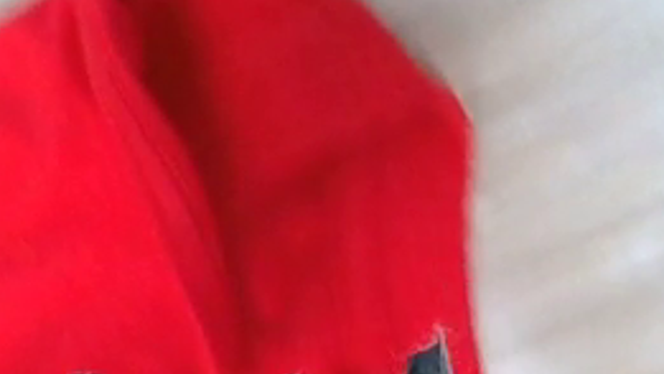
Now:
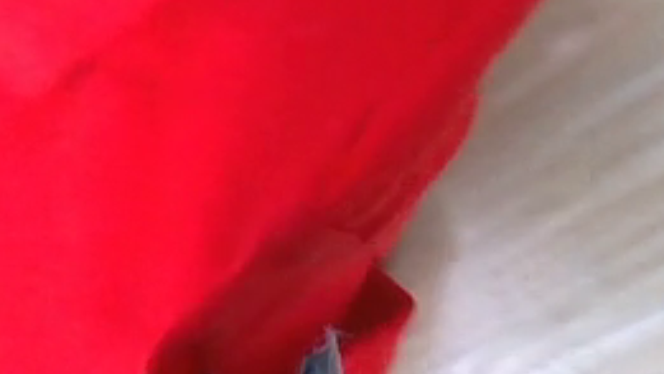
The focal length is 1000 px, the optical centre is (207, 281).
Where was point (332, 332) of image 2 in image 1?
moved
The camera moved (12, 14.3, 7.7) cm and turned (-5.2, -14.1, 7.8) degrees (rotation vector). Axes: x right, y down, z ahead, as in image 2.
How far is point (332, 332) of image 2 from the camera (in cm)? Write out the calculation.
In image 1: it moved, so can't triangulate
Depth by eye ≈ 15.7 cm
